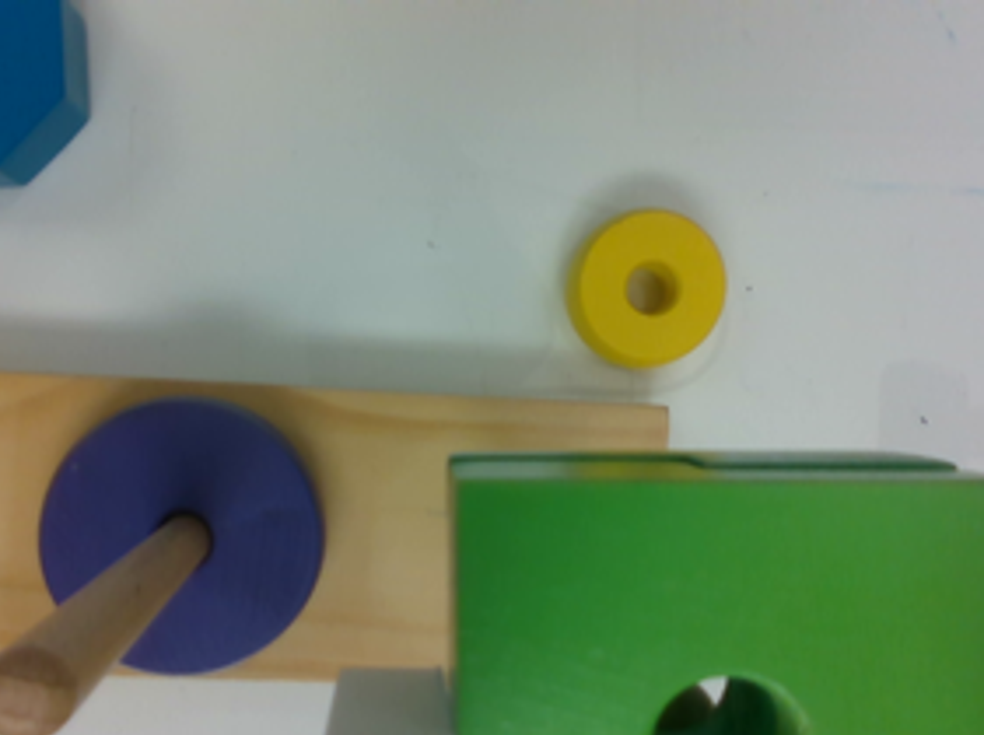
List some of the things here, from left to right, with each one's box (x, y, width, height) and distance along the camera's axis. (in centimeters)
purple round disc: [39, 399, 287, 277], 29.0 cm
yellow ring: [567, 210, 158, 158], 31.9 cm

